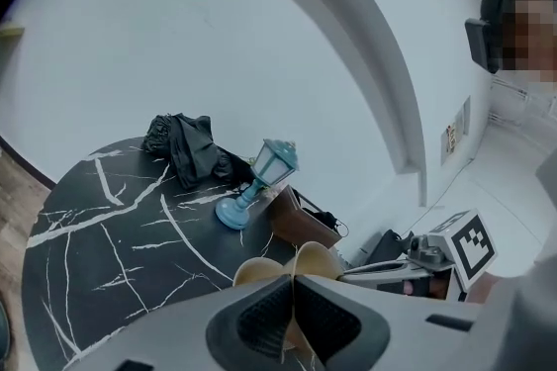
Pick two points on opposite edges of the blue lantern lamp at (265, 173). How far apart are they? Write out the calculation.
Actual size ≈ 18.8 cm
Opposite edges: (227, 226), (289, 142)
Apparent size = √((289 - 227)² + (226 - 142)²) = 104 px
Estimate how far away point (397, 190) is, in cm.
98.5
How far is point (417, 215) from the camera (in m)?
1.32
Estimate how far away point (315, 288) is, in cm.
8.9
